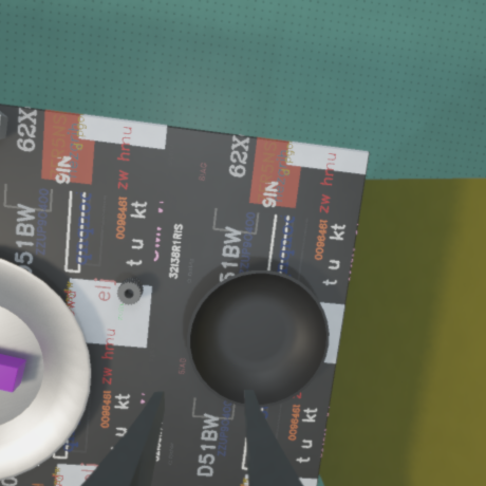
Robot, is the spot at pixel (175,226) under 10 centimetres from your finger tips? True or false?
False.
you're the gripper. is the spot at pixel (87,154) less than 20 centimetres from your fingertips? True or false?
False.
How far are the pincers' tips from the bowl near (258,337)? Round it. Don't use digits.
Thirty-one centimetres.
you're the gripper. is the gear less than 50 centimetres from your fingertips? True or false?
True.
